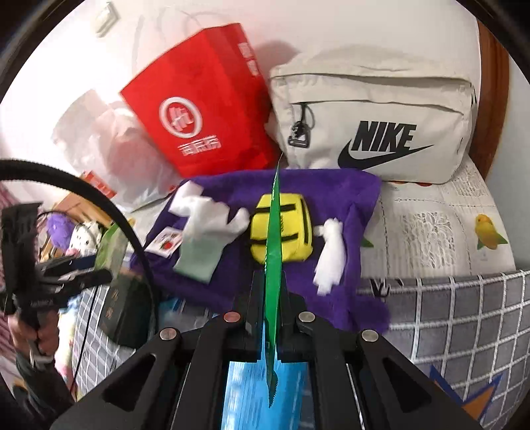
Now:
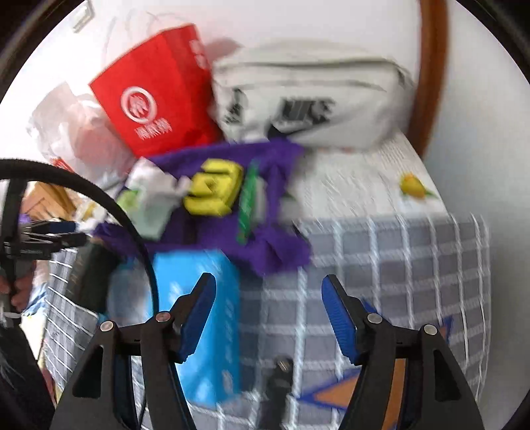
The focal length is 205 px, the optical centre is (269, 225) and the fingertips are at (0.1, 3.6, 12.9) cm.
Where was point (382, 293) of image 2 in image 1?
[450, 361]
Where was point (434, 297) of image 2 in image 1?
[491, 361]
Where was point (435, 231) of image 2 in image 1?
[506, 292]
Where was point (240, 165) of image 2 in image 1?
[308, 198]
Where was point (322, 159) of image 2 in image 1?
[398, 193]
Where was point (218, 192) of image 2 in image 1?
[284, 233]
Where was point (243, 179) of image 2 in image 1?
[314, 217]
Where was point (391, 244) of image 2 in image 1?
[469, 310]
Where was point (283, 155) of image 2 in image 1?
[361, 192]
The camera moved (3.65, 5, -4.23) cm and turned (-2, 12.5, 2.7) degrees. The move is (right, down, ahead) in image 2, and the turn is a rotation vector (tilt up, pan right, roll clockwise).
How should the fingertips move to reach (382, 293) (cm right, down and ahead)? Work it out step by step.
Same point in image 1: (450, 361)
Lens distortion: too large to triangulate
Depth ≈ 19.2 cm
Right of the camera ≈ 12.4 cm
Down from the camera ≈ 7.6 cm
Offset = (right, down, depth) − fingertips = (12.4, 7.6, 19.2) − (0.1, 3.6, 12.9) = (12.3, 4.0, 6.3) cm
Between the fingers? no
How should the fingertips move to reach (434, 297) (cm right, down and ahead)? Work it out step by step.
Same point in image 1: (491, 361)
Lens distortion: too large to triangulate
Depth ≈ 17.0 cm
Right of the camera ≈ 19.3 cm
Down from the camera ≈ 8.5 cm
Offset = (right, down, depth) − fingertips = (19.3, 8.5, 17.0) − (0.1, 3.6, 12.9) = (19.2, 4.9, 4.1) cm
Between the fingers? no
